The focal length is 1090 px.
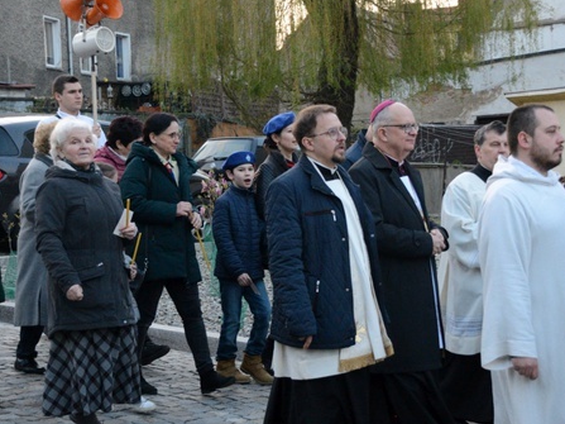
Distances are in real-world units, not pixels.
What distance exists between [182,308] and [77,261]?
64.5 inches

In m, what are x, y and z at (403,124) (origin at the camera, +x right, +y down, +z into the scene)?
(0.68, -0.49, 6.04)

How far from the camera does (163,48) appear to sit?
2229 centimetres

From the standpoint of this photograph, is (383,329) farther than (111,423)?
No

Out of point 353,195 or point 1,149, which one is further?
point 1,149

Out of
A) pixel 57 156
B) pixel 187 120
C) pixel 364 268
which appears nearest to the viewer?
pixel 364 268

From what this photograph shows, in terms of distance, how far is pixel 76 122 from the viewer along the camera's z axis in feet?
21.3

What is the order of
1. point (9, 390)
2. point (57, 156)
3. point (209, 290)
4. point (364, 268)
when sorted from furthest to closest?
point (209, 290)
point (9, 390)
point (57, 156)
point (364, 268)

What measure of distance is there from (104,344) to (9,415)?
52.3 inches

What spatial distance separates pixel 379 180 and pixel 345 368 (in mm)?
1231

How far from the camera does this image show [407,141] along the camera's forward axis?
6050 millimetres

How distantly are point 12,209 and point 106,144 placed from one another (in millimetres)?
5931

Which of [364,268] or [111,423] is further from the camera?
[111,423]

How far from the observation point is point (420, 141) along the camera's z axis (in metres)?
30.5

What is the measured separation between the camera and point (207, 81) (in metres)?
21.6

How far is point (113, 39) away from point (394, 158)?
20.1ft

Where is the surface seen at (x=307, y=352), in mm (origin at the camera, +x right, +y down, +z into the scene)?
(125, 691, 5352)

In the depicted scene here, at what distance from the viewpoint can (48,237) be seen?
6290 millimetres

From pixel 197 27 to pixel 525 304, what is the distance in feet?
55.8

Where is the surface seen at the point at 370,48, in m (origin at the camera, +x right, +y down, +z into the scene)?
(1.68, -3.10, 20.65)

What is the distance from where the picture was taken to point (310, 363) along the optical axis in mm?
5344

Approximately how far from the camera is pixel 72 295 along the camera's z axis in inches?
243

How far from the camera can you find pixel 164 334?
10.2 m
